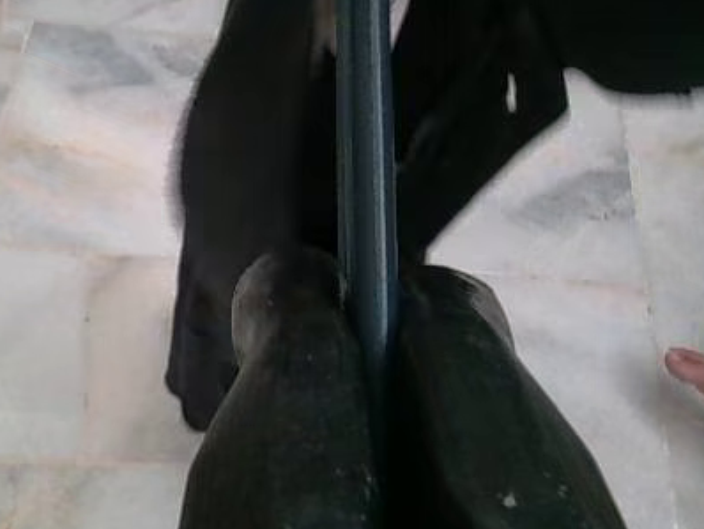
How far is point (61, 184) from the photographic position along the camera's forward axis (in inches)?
34.60

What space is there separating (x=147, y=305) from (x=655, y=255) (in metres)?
0.677

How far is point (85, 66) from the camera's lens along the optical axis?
949 millimetres

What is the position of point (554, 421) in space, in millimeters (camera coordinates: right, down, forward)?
(18, 14, 65)

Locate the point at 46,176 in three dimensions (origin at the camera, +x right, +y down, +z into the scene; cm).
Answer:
(-38.6, -11.2, 88.1)

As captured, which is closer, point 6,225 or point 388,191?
point 388,191

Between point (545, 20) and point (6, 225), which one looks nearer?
point (545, 20)

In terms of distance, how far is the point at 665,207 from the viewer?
1.031 meters

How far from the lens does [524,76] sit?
0.154 meters

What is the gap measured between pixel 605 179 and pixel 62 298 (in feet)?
2.450

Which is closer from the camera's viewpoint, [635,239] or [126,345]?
[126,345]

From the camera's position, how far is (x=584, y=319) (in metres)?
0.941

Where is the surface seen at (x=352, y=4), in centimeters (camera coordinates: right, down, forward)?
(0.0, -3.4, 9.2)

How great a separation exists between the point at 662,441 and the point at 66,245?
0.766m

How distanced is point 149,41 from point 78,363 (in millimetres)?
463

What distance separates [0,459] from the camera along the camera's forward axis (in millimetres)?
746

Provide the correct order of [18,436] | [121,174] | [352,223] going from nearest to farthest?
1. [352,223]
2. [18,436]
3. [121,174]

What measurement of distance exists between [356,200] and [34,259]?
846 mm

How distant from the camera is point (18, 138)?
0.893 m

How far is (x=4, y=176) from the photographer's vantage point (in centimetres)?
87.1

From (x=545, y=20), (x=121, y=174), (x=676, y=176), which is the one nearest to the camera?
(x=545, y=20)

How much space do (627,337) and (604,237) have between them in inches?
5.50

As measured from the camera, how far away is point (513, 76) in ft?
0.504
